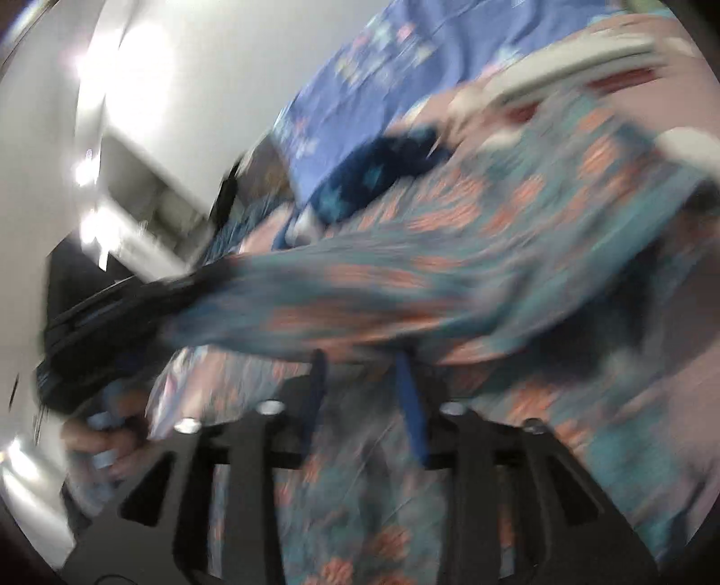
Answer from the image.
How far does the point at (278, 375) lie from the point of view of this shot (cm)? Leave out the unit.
25.1
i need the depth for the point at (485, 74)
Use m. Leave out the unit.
0.588
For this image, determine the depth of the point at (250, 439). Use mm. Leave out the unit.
63
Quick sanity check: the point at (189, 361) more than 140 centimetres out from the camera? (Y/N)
N.
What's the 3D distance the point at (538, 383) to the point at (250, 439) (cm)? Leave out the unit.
10.5
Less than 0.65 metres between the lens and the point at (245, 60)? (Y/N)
N.
